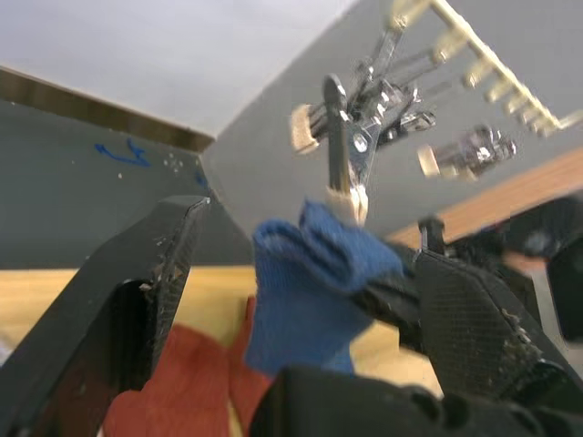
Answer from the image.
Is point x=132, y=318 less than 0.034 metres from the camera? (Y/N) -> N
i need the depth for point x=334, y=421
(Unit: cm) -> approximately 3.9 centimetres
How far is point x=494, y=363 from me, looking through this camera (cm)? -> approximately 6.8 centimetres
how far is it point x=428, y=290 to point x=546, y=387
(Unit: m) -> approximately 0.037 metres
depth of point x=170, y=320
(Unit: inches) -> approximately 2.9 inches
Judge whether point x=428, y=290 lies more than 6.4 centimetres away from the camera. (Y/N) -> Y
